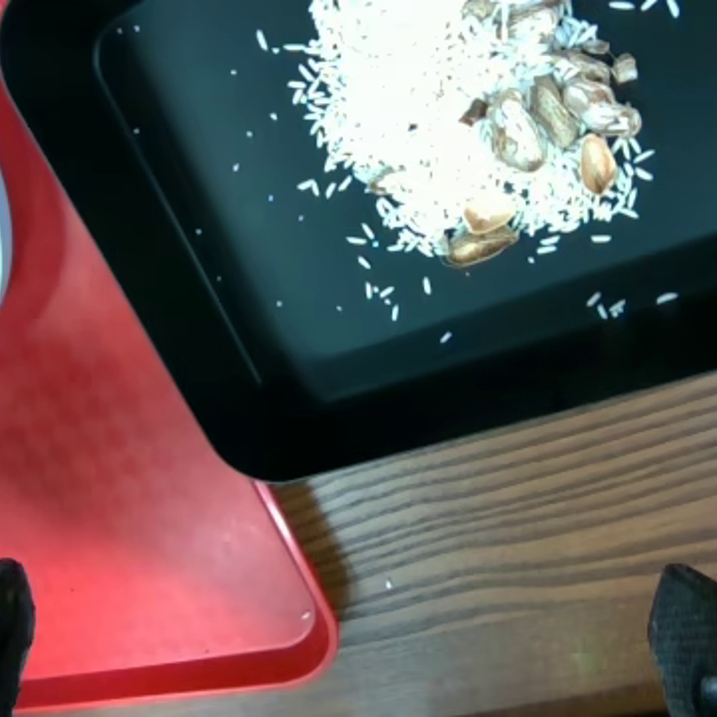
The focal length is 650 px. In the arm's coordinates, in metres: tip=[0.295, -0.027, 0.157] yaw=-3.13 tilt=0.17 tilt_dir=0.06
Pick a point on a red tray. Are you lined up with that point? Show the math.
Red tray: at (42, 465)
Spot straight below the gripper: (418, 267)
Gap right in the picture ~ -0.183 m
Gap up in the picture ~ -0.117 m
Picture right, in the arm's axes = (cos(yaw), sin(yaw)) = (cos(-3.13), sin(-3.13)) = (-1.000, -0.012)
Picture up, in the arm's axes = (-sin(yaw), cos(yaw)) = (0.012, -1.000)
Move = gap right * picture right + gap up * picture up = -0.183 * (-1.000, -0.012) + (-0.117) * (0.012, -1.000) = (0.182, 0.119) m
New position = tip + move = (0.295, -0.027) + (0.182, 0.119) = (0.477, 0.092) m
Length of the move = sqrt(0.182**2 + 0.119**2) = 0.217 m
Lined up (within 0.02 m)? 0.217 >= 0.02, so no
